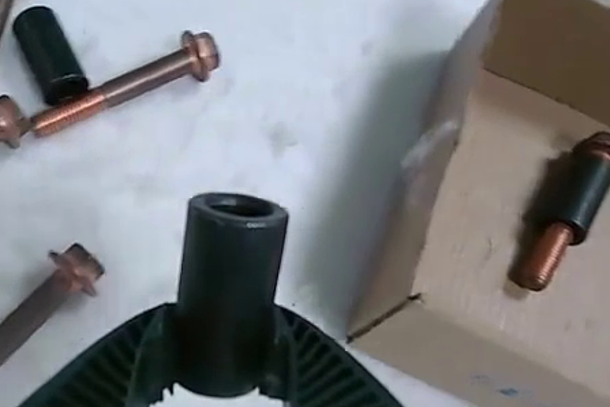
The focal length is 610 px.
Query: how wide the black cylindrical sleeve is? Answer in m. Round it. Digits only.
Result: 0.02
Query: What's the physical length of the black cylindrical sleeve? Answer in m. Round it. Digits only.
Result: 0.04
